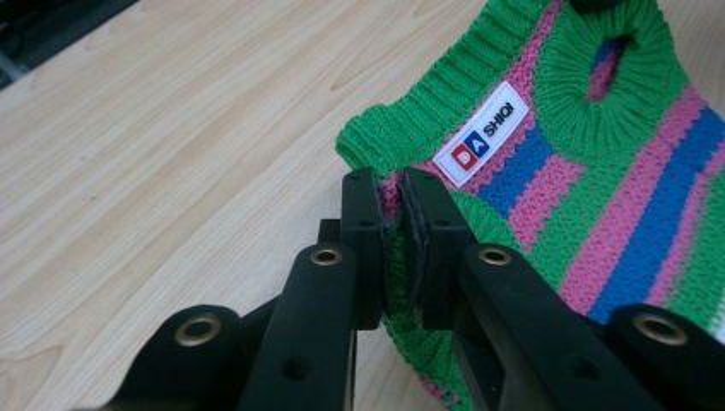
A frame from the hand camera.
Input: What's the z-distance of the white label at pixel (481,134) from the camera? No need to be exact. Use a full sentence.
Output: By my estimate, the white label at pixel (481,134) is 14 centimeters from the camera.
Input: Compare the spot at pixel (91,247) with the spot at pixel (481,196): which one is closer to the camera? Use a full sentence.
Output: Looking at the spot at pixel (91,247) and the spot at pixel (481,196), the camera sits closer to the spot at pixel (481,196).
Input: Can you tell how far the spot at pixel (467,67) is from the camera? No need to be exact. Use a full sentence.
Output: The spot at pixel (467,67) appears at a camera distance of 14 centimeters.
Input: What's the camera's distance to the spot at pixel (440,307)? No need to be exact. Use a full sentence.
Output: From where the picture was taken, the spot at pixel (440,307) is about 8 centimeters away.
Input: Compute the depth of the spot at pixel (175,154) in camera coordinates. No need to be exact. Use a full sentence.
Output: The distance from the camera to the spot at pixel (175,154) is 20 centimeters.
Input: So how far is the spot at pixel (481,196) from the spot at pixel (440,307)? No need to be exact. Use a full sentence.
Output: Between the spot at pixel (481,196) and the spot at pixel (440,307), the distance is 7 centimeters.
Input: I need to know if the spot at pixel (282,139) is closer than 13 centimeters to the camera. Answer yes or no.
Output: no
